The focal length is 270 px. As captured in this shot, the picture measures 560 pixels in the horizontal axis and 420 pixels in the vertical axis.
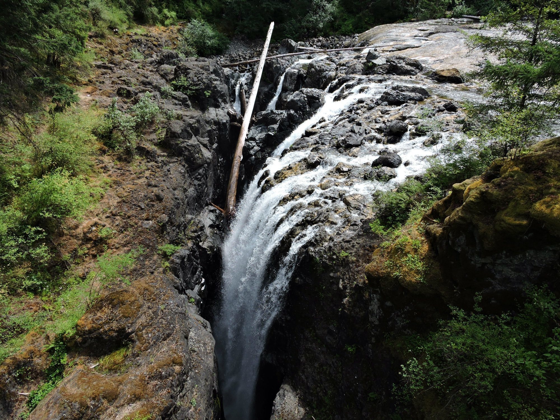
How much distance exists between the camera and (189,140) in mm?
11602

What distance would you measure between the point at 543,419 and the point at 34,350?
822 centimetres

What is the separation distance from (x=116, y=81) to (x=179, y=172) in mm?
5498

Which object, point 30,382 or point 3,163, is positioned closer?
point 30,382

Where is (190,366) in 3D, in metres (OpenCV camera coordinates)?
(-2.19, 3.84, 6.56)

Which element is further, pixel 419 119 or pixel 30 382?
pixel 419 119

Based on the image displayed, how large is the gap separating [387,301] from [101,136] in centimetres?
1056

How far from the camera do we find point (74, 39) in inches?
327

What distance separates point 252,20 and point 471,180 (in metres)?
26.9

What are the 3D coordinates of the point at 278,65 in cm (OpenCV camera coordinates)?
(-14, -1107, 2052)

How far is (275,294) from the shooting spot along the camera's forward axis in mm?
8531

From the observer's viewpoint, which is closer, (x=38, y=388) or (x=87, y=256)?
(x=38, y=388)

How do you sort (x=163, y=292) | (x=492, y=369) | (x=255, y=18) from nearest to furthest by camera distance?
1. (x=492, y=369)
2. (x=163, y=292)
3. (x=255, y=18)

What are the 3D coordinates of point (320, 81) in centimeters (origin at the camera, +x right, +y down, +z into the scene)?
(275, -869, 1803)

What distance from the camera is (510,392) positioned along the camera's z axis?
11.9ft

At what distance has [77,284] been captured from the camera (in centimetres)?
655

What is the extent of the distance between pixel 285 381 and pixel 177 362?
3286 mm

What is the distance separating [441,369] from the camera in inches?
170

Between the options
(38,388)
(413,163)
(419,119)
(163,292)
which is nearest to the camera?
(38,388)

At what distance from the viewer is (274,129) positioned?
54.0 feet

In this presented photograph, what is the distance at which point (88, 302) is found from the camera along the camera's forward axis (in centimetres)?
611

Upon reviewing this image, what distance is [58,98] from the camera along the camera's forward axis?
743cm

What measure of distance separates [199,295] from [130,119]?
7269 mm
